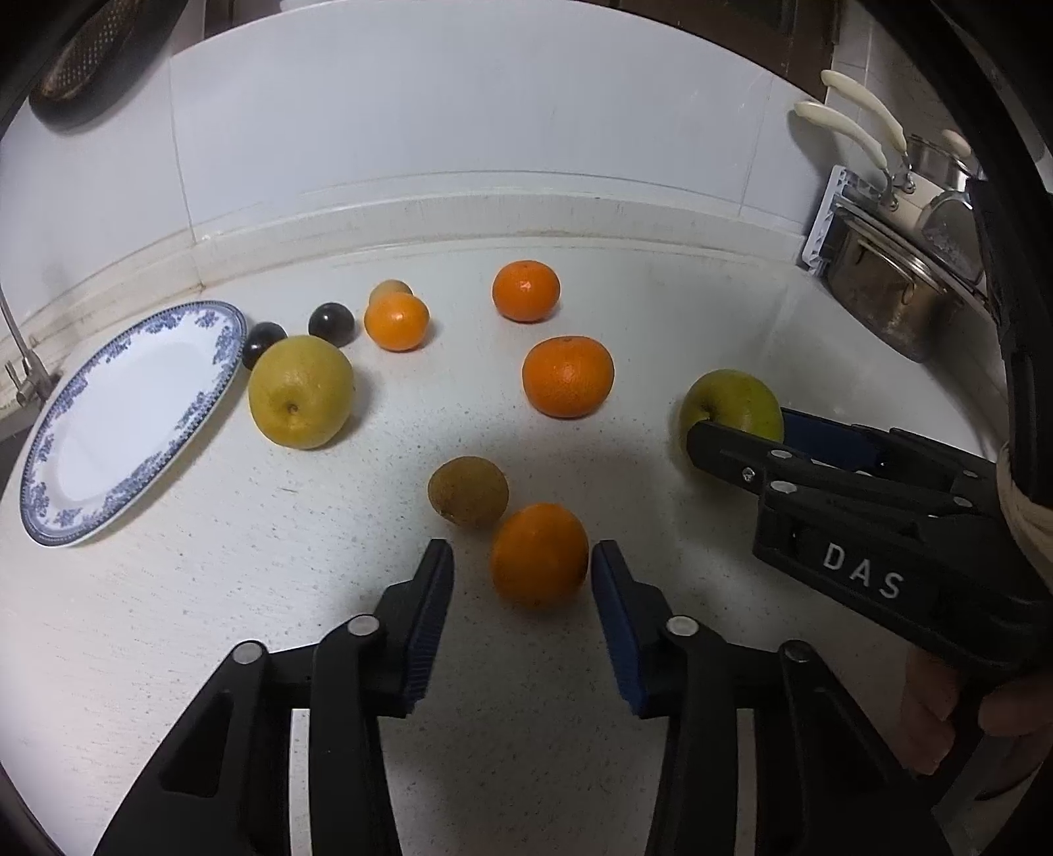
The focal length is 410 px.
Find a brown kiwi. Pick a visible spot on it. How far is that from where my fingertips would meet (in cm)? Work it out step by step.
Where the fingertips would meet: at (520, 552), depth ≈ 13.1 cm
Brown kiwi: at (468, 491), depth ≈ 13.5 cm
Ahead = object depth − fingertip depth = 13.5 − 13.1 = 0.4 cm
Right of the fingertips ≈ -1.8 cm
Down from the fingertips ≈ -2.0 cm
Distance = √(ahead² + right² + down²) = √(0.4² + (-1.8)² + (-2.0)²) = 2.7 cm
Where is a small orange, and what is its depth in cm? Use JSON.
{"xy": [397, 320], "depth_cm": 19.9}
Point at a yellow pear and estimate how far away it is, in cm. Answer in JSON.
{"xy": [301, 391], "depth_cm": 14.1}
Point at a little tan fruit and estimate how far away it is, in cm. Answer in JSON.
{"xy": [390, 289], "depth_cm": 21.9}
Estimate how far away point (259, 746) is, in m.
0.043
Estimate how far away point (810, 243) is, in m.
0.384
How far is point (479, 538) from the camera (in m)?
0.146
